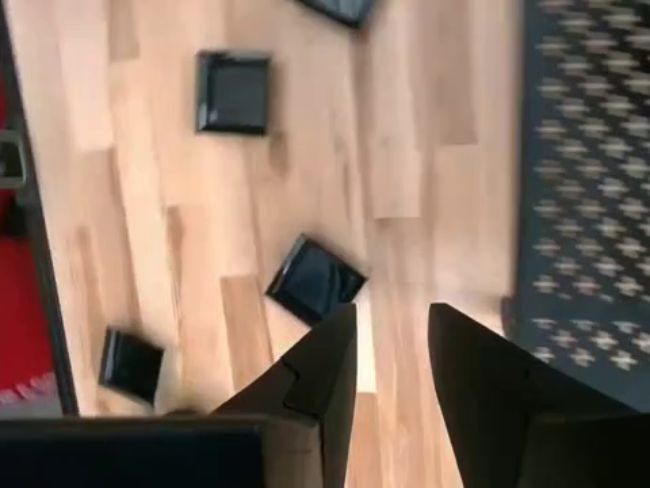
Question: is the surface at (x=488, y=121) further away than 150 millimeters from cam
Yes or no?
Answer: yes

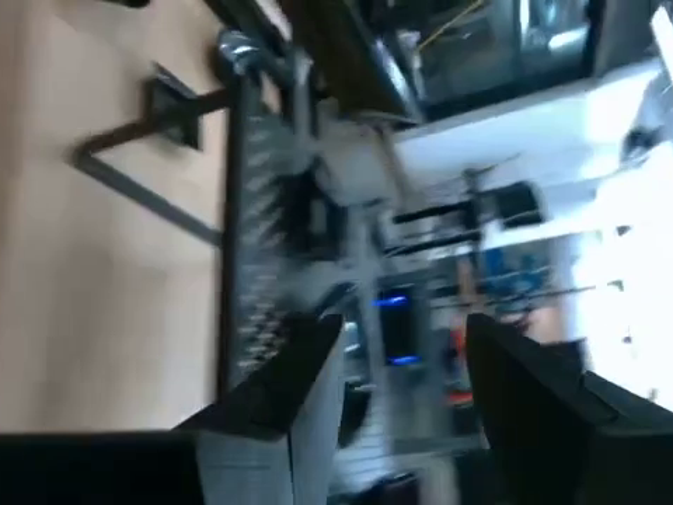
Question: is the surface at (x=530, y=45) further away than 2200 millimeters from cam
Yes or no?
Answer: yes

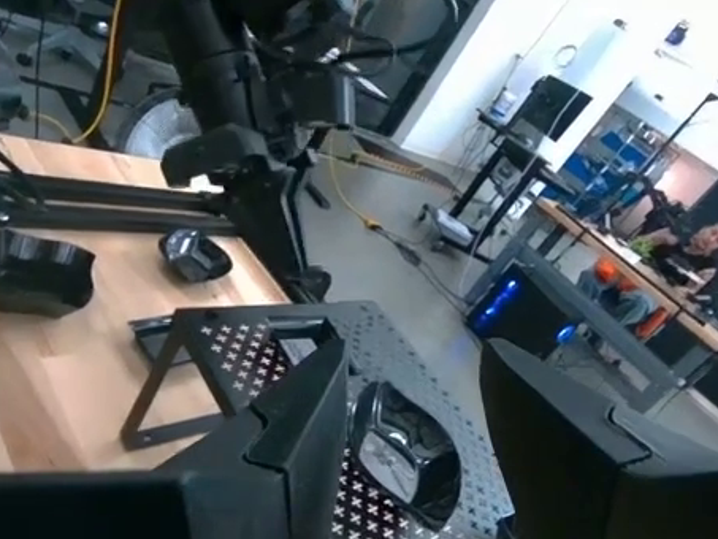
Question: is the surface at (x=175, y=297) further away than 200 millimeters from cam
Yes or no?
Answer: yes

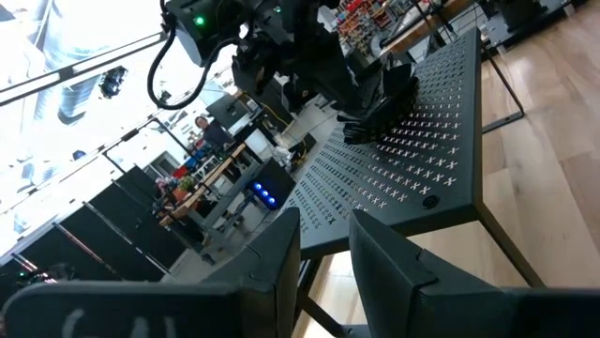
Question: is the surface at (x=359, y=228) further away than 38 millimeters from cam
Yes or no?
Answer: yes

